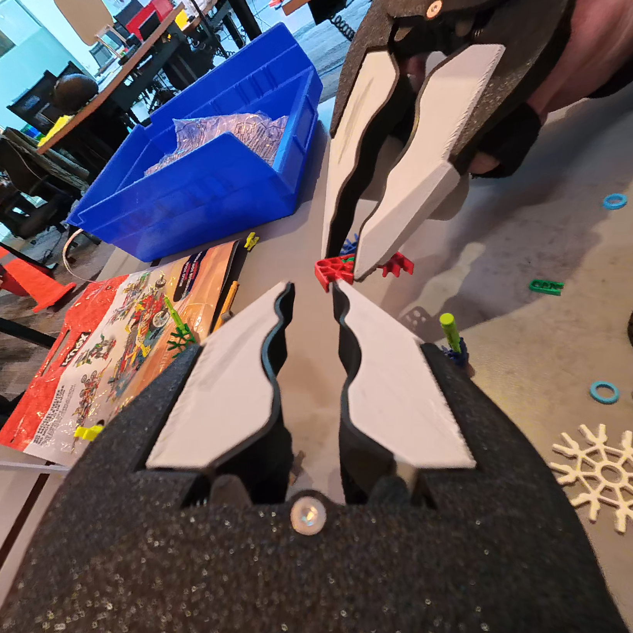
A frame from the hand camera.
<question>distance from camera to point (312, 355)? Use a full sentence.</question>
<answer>The depth of point (312, 355) is 23 centimeters.</answer>
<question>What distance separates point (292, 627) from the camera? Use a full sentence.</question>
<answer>The picture puts point (292, 627) at a depth of 4 centimeters.</answer>
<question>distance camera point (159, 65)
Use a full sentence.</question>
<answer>Along the camera's viewing axis, point (159, 65) is 202 centimeters out.</answer>
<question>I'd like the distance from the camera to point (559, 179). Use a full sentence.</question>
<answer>The estimated depth of point (559, 179) from the camera is 20 centimeters.</answer>
